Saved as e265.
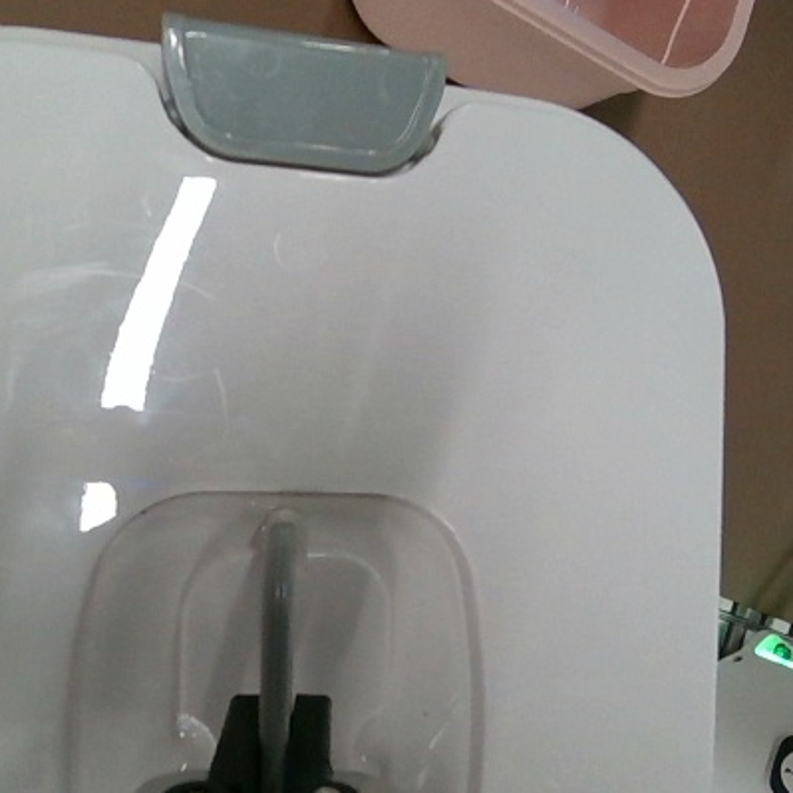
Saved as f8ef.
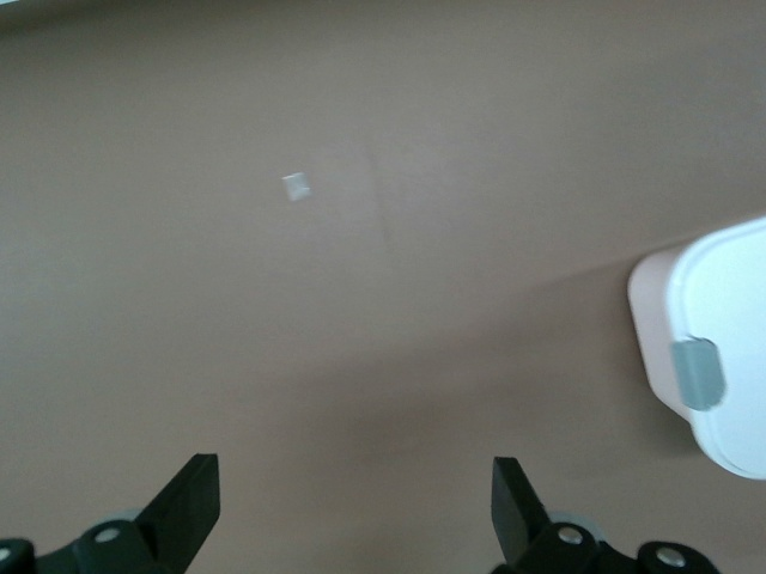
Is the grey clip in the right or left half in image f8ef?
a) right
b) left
a) right
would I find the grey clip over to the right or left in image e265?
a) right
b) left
b) left
